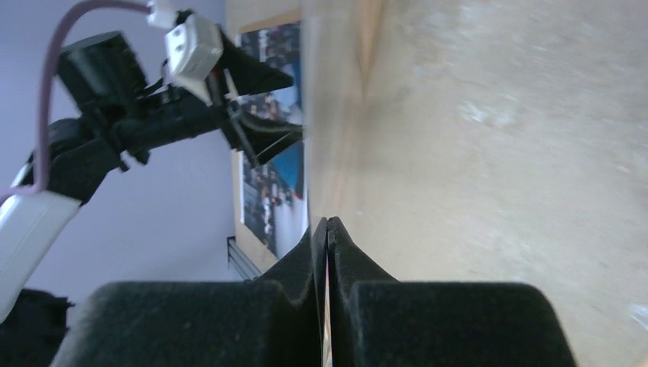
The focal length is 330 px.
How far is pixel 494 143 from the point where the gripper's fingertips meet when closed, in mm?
169

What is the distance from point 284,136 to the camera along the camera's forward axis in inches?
15.20

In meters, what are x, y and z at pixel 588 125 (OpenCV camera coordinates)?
(0.157, -0.039, 0.199)

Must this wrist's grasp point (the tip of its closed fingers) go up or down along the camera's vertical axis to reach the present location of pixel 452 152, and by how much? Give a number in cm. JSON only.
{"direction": "up", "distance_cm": 4.6}

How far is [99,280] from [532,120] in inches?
33.68

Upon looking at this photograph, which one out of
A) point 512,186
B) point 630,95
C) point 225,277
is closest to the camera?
point 630,95

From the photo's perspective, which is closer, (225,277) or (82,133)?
(82,133)

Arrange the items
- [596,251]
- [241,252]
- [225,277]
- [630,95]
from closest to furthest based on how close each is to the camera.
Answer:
[630,95]
[596,251]
[241,252]
[225,277]

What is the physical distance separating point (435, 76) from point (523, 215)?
0.442 ft

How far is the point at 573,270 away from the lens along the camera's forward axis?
0.22 meters

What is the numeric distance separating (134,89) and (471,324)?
1.263 ft

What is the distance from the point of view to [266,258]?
2.214 ft

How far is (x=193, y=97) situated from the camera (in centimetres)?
35.1

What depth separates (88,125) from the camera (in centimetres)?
33.1

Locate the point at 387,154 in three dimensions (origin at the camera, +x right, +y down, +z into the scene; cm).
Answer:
(6.0, -3.6, 34.7)

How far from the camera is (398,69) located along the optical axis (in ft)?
1.05

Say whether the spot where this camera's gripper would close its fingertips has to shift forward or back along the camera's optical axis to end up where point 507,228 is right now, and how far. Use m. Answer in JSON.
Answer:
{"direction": "forward", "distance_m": 0.099}

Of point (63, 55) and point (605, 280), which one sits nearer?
point (605, 280)

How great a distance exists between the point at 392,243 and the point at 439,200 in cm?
8.2

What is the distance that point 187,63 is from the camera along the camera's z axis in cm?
28.7

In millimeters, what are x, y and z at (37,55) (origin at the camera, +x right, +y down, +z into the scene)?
(-522, -238, 584)

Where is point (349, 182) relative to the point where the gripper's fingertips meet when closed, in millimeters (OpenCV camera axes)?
(25, -24, 259)

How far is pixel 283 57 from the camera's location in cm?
50.6

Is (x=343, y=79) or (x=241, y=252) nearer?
(x=343, y=79)

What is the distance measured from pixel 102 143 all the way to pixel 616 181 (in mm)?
424

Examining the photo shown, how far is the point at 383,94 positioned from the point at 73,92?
30.3 centimetres

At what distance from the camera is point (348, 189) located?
41.4cm
